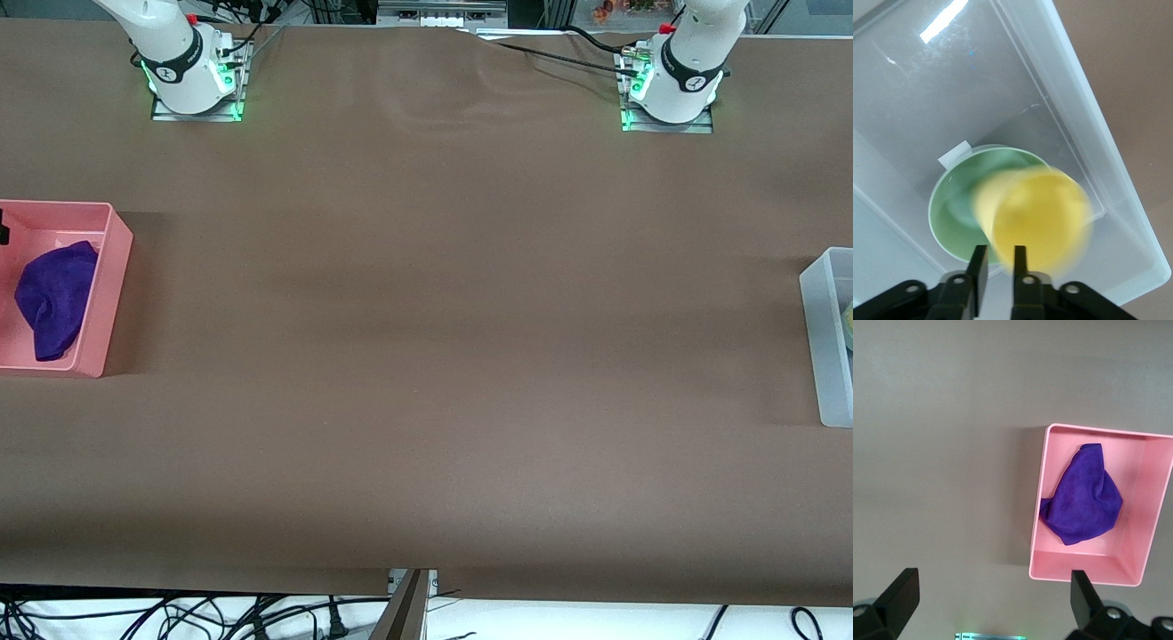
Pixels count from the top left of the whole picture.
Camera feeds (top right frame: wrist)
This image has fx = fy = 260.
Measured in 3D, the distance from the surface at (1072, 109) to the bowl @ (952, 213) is 6.3 in.
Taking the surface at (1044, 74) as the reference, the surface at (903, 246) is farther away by 2.5 in.
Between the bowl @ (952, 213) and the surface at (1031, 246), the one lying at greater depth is the bowl @ (952, 213).
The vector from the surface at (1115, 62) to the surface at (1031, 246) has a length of 7.1 in.
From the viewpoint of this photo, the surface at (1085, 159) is 10.9 in away.
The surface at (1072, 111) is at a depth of 9.9 in.
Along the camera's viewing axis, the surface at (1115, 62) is 9.3 in out.
